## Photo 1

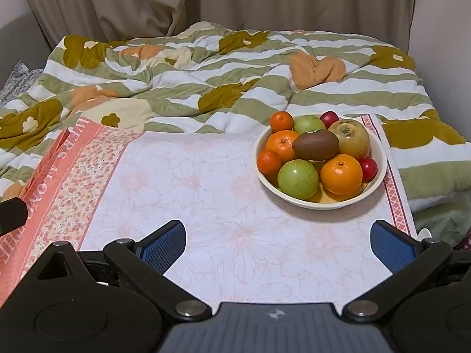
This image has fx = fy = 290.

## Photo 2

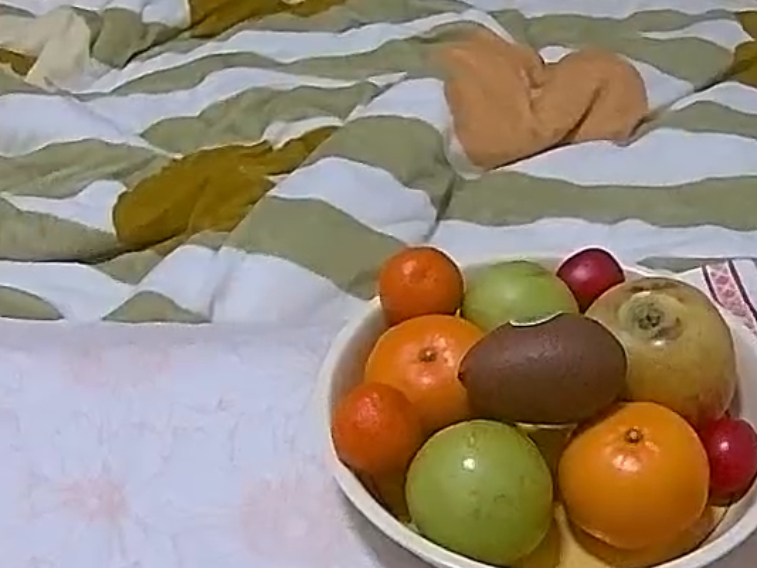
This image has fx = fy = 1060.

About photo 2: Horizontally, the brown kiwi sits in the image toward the right.
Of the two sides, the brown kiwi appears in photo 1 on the right.
